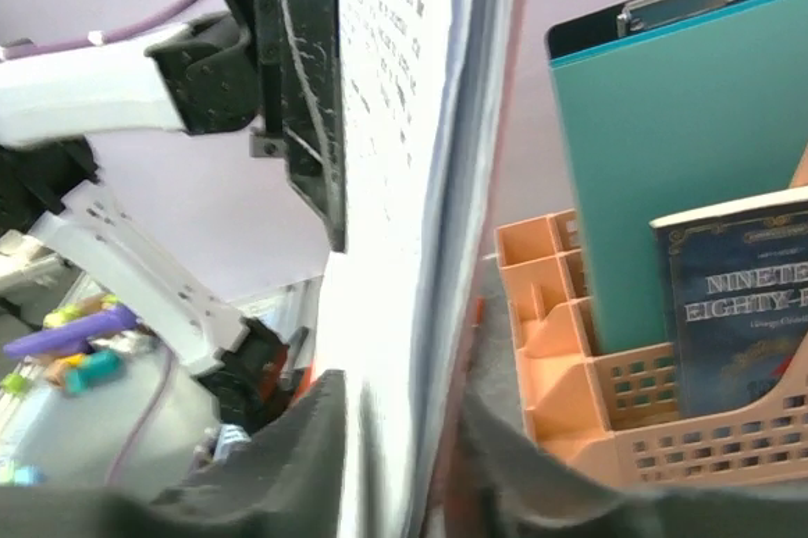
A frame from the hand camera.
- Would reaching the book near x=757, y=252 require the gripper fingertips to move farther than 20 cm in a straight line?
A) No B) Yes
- B) Yes
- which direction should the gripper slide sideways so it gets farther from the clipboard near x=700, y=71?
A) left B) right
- A) left
